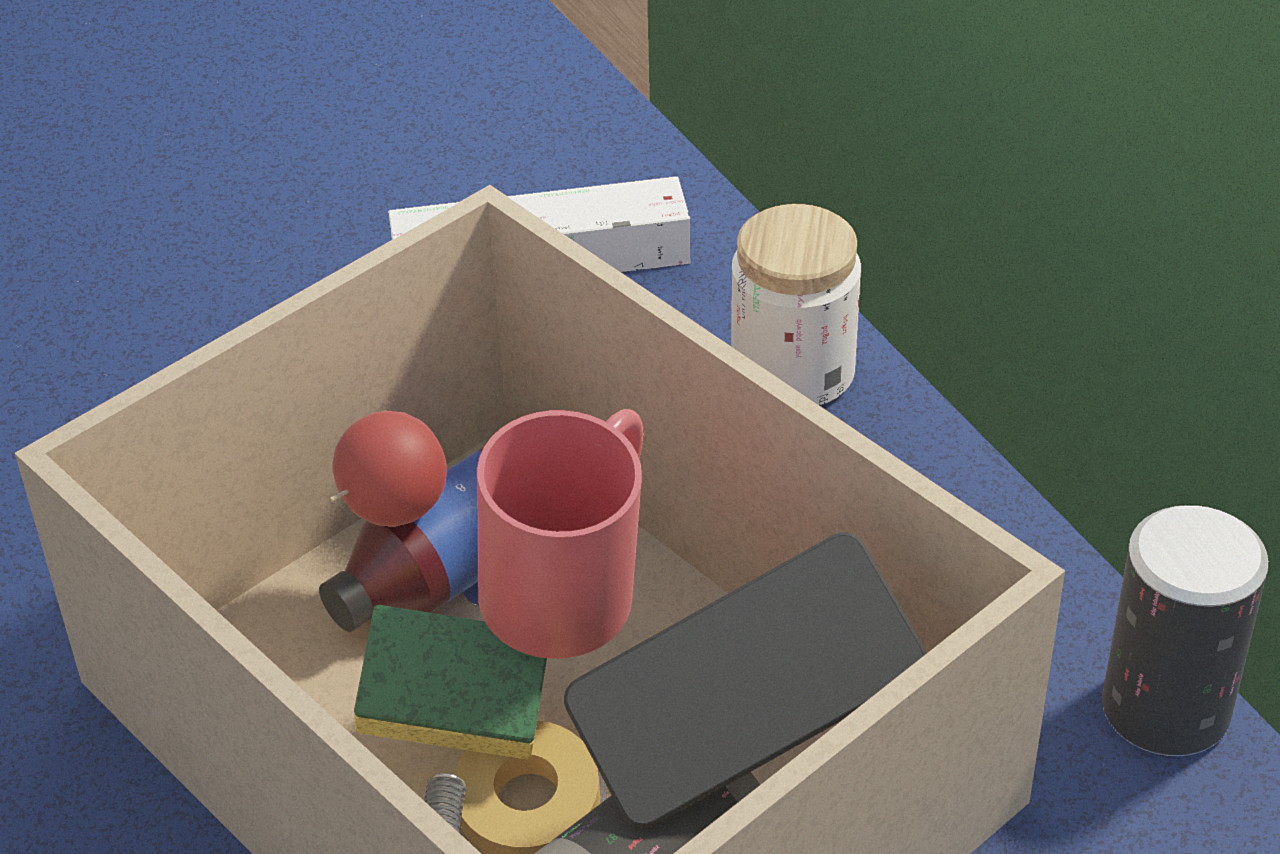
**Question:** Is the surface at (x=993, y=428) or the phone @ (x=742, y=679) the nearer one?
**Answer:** the phone @ (x=742, y=679)

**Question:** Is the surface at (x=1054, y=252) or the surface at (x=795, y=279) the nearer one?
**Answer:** the surface at (x=795, y=279)

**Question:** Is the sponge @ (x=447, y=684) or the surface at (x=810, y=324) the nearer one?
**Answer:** the sponge @ (x=447, y=684)

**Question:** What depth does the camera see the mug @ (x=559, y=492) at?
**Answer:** 45.0in

